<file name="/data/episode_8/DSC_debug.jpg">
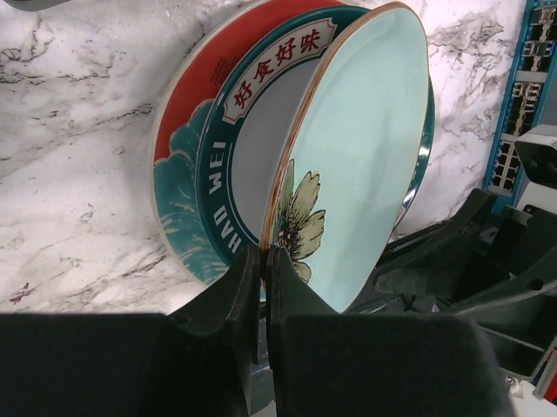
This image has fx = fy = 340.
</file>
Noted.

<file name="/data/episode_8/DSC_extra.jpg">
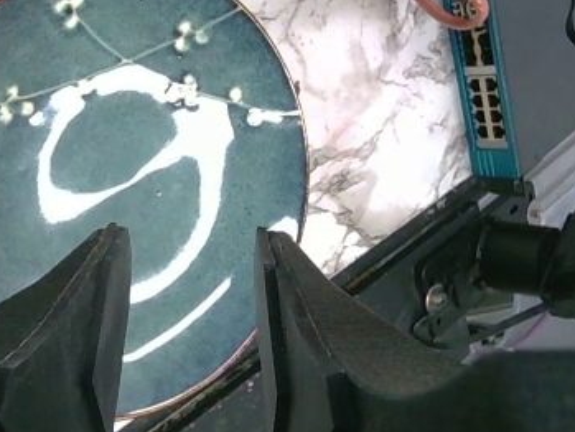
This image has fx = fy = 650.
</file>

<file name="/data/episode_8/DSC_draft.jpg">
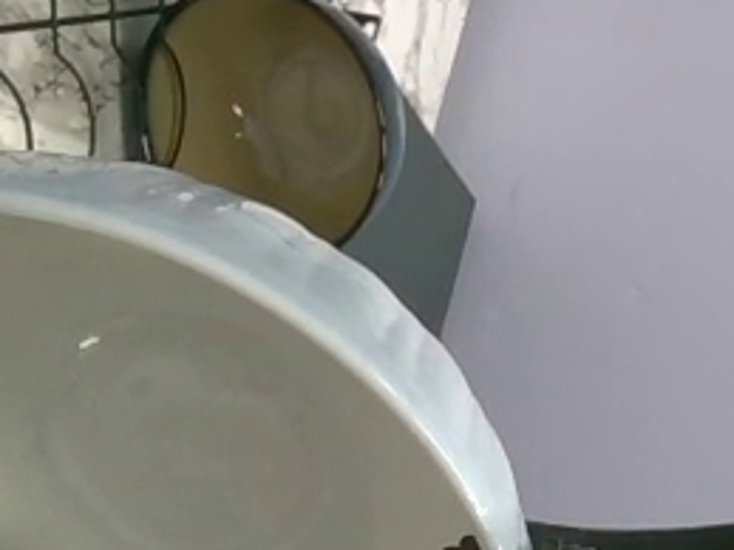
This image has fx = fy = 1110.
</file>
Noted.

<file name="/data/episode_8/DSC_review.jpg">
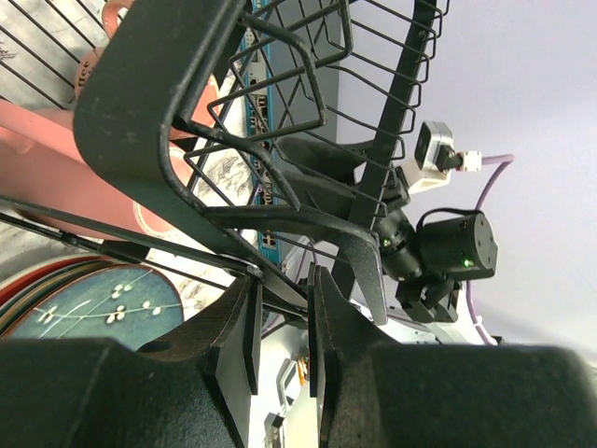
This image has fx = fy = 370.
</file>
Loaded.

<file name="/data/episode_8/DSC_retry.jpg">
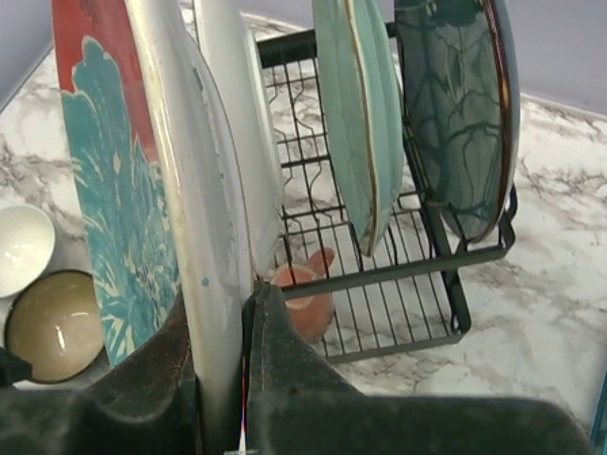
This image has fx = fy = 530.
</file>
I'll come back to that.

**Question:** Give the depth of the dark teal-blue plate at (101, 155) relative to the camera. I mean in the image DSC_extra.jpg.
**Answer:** 29.5 centimeters

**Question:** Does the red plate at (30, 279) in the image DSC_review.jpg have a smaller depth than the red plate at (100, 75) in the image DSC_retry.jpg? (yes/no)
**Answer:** no

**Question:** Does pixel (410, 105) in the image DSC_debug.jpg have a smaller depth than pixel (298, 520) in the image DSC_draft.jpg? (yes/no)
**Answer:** no

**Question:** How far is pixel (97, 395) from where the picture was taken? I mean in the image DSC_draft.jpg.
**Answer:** 16.5 centimeters

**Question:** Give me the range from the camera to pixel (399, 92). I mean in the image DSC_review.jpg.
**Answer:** 28.7 centimeters

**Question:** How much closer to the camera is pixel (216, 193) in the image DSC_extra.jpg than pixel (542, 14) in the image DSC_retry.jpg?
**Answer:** 25.9 centimeters

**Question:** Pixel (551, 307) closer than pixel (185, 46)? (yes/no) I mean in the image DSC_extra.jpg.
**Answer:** no

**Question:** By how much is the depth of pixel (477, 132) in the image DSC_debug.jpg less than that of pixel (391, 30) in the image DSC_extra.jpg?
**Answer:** 11.6 centimeters

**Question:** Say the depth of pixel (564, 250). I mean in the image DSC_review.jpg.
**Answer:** 74.7 centimeters

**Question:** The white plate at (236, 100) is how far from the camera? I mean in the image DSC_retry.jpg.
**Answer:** 26.3 centimeters

